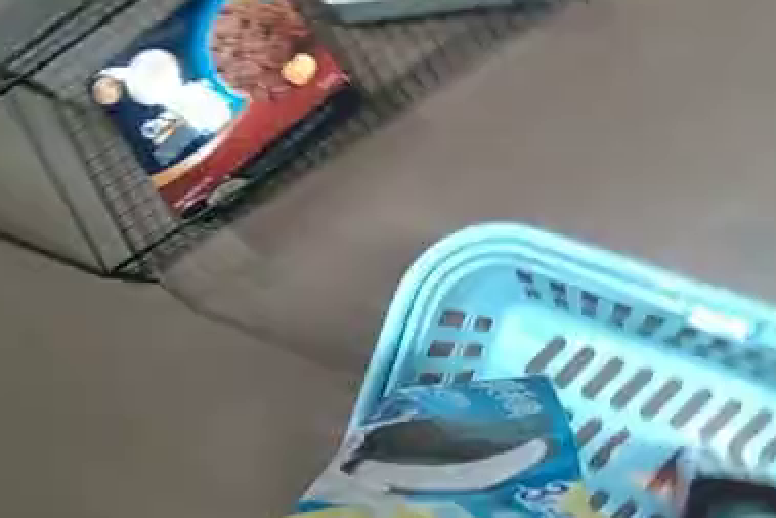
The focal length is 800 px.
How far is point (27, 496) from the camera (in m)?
0.64
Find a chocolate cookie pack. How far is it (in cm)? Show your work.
Position in the image: (222, 89)
Endpoints: (138, 154), (306, 24)
Span in pixels = sqrt((306 - 138)**2 + (154 - 24)**2) = 212 px
Physical span ~ 15.1 cm
Distance from the camera = focal length * physical span / span in pixels = 800 * 15.1 / 212 = 57.0 cm
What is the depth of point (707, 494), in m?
0.43
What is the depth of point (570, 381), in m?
0.57
